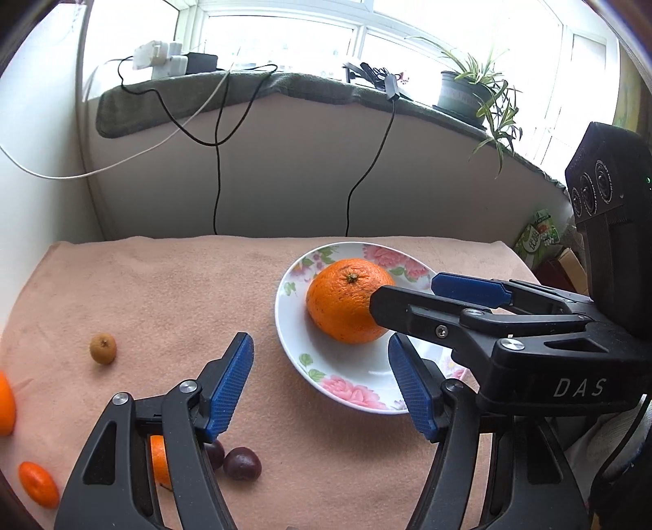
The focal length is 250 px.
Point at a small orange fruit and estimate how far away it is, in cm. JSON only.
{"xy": [338, 297], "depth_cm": 17.5}
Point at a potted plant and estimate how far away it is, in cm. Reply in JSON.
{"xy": [494, 98], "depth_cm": 28.5}
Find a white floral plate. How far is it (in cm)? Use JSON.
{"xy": [354, 374], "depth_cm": 17.8}
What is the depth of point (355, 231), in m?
0.494
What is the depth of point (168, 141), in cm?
29.2
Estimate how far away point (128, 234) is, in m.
0.377
